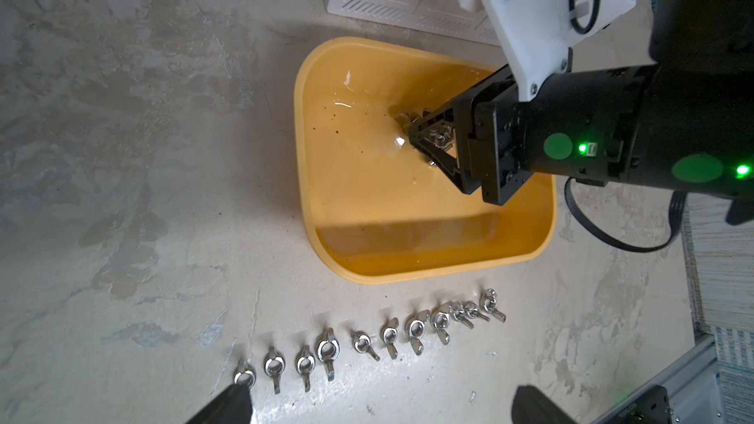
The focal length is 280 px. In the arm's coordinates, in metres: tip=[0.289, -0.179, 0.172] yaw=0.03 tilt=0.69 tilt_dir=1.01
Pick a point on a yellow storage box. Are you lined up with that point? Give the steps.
Yellow storage box: pixel (409, 241)
Going straight down, the gripper lands at: (308, 321)
Offset right in the image ≈ 0.095 m
Offset up in the image ≈ 0.066 m
Image right, in the arm's axes = (cos(yaw), sin(yaw)) = (cos(0.03), sin(0.03)) = (1.000, 0.030)
Image up, in the arm's axes = (-sin(yaw), cos(yaw)) = (-0.030, 1.000)
Move = offset right × image right + offset up × image up = 0.095 × (1.000, 0.030) + 0.066 × (-0.030, 1.000) = (0.093, 0.069) m
Target = tip + move = (0.289, -0.179) + (0.093, 0.069) = (0.382, -0.110) m
Length of the move = √(0.093² + 0.069²) = 0.116 m
Lined up (within 0.02 m)? 0.116 ≥ 0.02, so no
